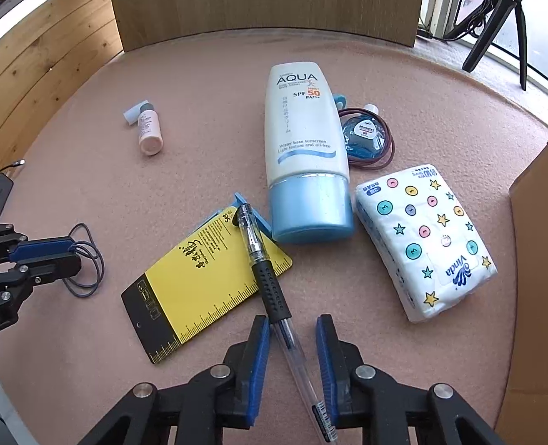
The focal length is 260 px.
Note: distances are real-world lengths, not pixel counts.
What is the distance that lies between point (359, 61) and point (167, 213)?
0.230m

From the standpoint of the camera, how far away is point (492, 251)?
0.372ft

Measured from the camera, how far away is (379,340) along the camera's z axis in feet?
0.342

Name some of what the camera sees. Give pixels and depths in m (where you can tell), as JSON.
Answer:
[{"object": "tissue pack", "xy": [424, 238], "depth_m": 0.098}, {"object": "clear pen", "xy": [276, 301]}, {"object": "white AQUA sunscreen tube", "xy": [303, 147], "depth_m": 0.125}]

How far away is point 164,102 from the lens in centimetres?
22.3

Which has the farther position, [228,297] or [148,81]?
[148,81]

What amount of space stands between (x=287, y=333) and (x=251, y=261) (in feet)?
0.123

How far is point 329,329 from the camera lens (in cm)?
9.4

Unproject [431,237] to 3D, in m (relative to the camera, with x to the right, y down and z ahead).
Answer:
(0.069, 0.005, 0.098)

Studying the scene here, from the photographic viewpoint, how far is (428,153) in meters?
0.151

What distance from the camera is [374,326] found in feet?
0.353

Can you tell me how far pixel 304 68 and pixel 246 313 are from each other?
158 millimetres

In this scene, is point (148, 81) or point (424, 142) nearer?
point (424, 142)

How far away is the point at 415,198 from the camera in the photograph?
10.7cm

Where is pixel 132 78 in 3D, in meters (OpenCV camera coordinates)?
(-0.202, -0.211, 0.283)

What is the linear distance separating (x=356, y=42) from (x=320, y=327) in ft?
1.029

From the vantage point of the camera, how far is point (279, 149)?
13.0 centimetres

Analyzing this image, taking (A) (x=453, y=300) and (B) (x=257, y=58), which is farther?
(B) (x=257, y=58)
